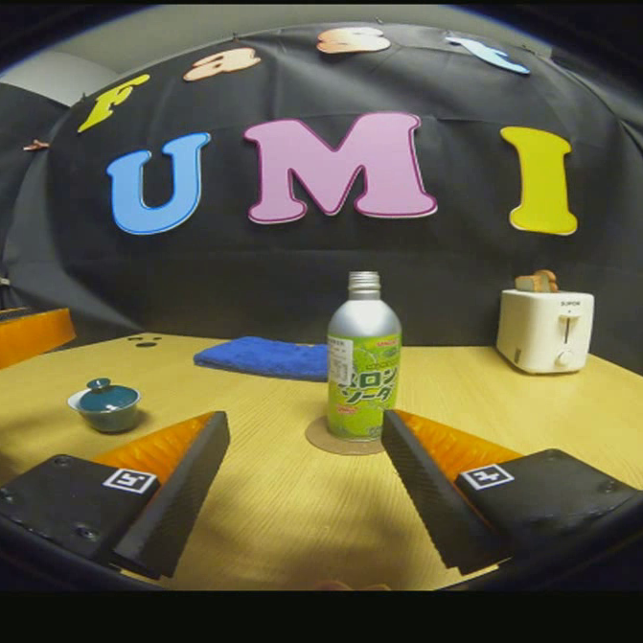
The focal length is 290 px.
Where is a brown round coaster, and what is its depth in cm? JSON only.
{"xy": [327, 443], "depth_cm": 25.5}
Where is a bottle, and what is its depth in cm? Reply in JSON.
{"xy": [365, 328], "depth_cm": 22.4}
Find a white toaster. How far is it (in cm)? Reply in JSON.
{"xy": [544, 318], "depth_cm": 31.6}
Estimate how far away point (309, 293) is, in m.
0.569
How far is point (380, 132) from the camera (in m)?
0.411
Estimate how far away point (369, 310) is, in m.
0.228
